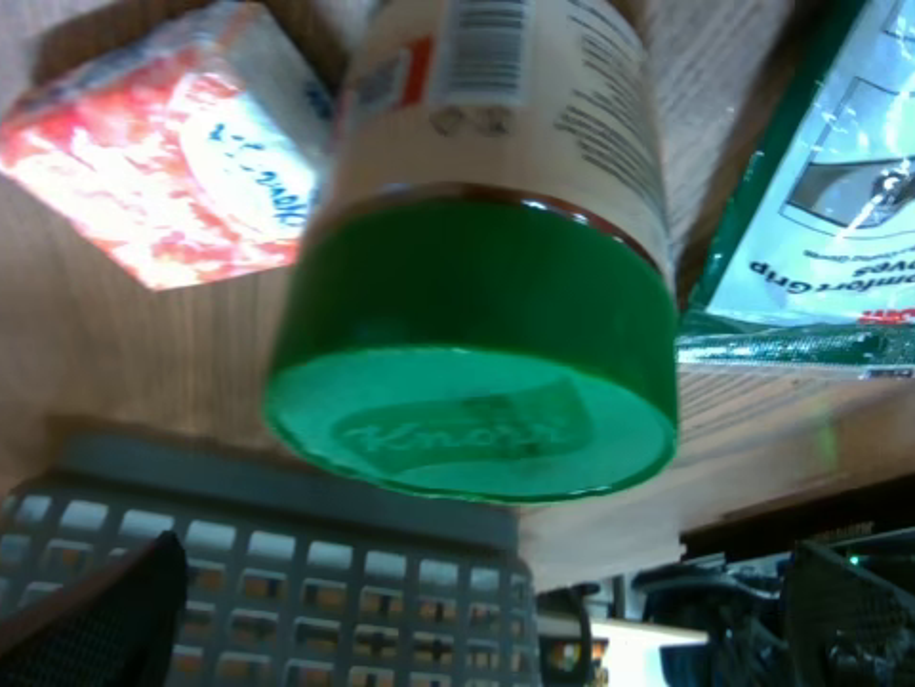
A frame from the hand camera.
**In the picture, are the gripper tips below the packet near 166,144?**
yes

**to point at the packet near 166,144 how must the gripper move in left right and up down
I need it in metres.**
0.066 meters left / 0.055 meters up

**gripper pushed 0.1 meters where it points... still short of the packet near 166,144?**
no

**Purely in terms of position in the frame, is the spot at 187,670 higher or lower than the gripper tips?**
lower

